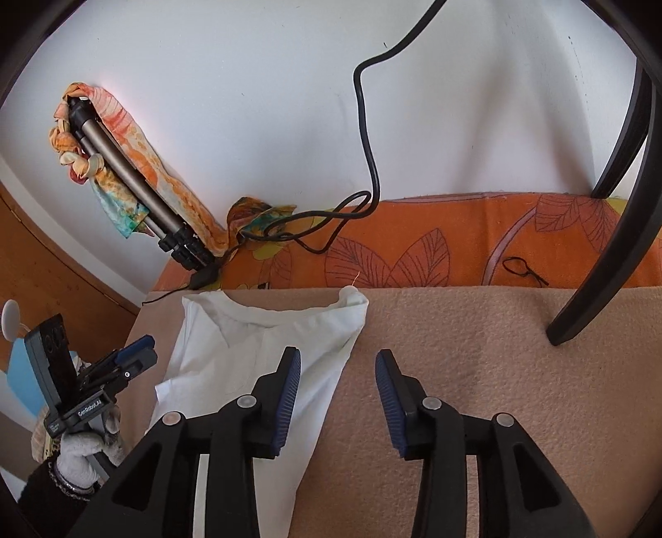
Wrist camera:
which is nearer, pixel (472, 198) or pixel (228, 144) pixel (472, 198)
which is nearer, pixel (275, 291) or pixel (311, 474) pixel (311, 474)
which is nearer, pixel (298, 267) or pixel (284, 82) pixel (284, 82)
